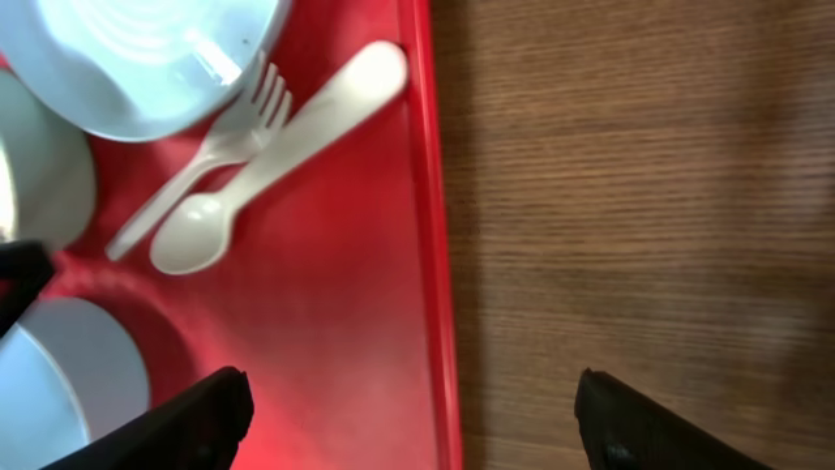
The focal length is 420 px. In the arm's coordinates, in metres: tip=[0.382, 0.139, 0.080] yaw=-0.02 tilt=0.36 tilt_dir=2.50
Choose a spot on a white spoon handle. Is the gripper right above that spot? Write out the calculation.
White spoon handle: pixel (369, 80)
Going straight down, the gripper lands at: (475, 272)
Gap right in the image ≈ -0.042 m
Gap up in the image ≈ 0.076 m
Image right, in the arm's axes = (cos(yaw), sin(yaw)) = (cos(-0.02), sin(-0.02)) = (1.000, -0.020)
Image up, in the arm's axes = (-sin(yaw), cos(yaw)) = (0.020, 1.000)
Move = gap right × image right + gap up × image up = -0.042 × (1.000, -0.020) + 0.076 × (0.020, 1.000) = (-0.040, 0.077) m
New position = tip + move = (0.382, 0.139) + (-0.040, 0.077) = (0.342, 0.216) m
Distance to move = √((-0.040)² + 0.077²) = 0.087 m
Lined up (within 0.02 m)? 0.087 ≥ 0.02, so no
